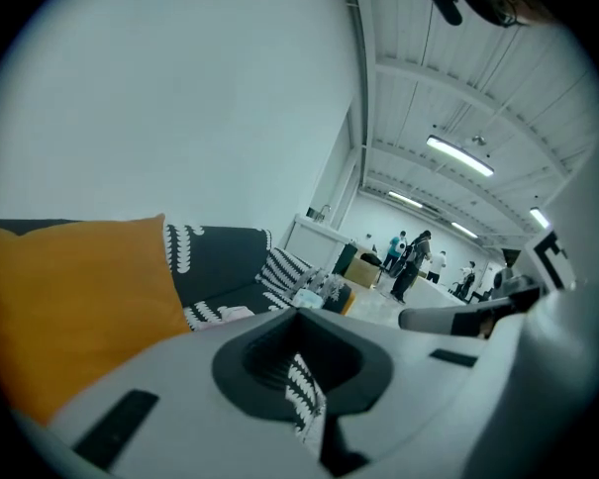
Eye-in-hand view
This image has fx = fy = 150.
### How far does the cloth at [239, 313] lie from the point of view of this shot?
40.2 centimeters

